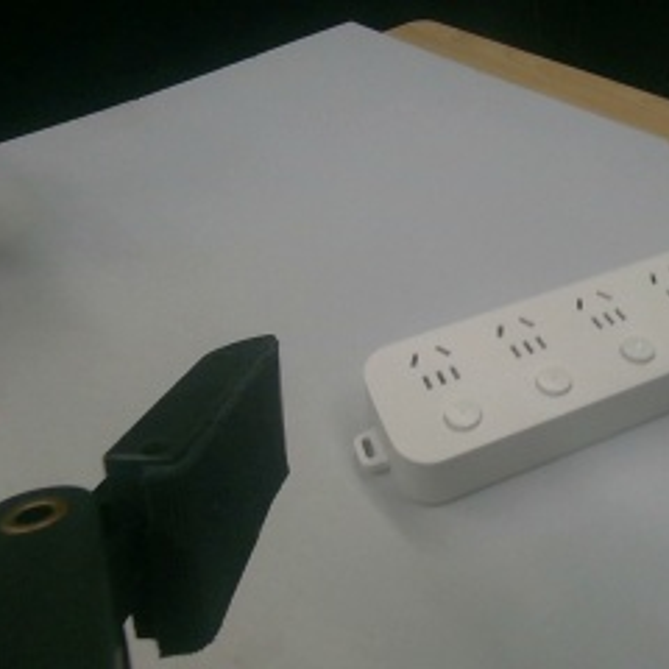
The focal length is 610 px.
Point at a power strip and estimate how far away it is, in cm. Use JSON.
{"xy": [511, 386], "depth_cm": 25.4}
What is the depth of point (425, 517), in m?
0.249
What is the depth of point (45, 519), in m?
0.062
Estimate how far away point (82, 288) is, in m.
0.364
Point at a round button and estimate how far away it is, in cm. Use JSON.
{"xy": [461, 411], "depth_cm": 24.5}
